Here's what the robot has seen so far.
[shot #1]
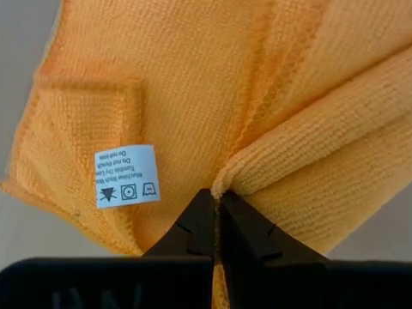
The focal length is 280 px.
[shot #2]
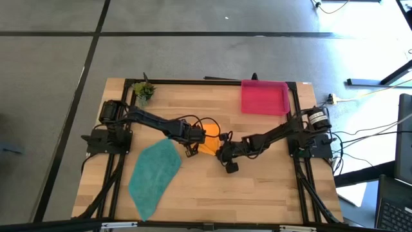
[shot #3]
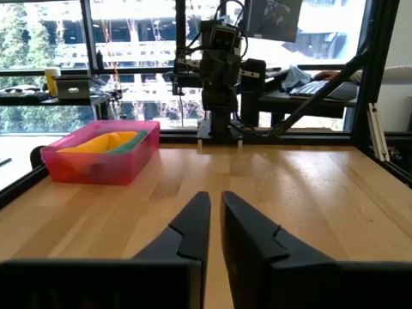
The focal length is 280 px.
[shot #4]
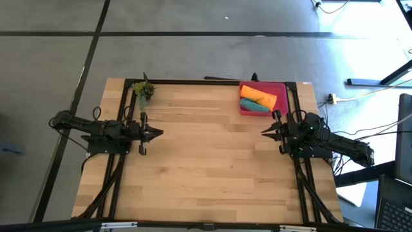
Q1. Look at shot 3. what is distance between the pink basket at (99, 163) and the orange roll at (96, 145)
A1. 0.096 meters

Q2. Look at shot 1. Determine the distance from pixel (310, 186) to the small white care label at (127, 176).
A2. 0.068 meters

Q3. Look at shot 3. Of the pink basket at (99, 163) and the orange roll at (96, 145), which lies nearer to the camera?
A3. The pink basket

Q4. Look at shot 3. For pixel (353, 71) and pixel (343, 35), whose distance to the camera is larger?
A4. Pixel (343, 35)

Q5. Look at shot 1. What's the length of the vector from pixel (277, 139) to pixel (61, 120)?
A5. 0.084 meters

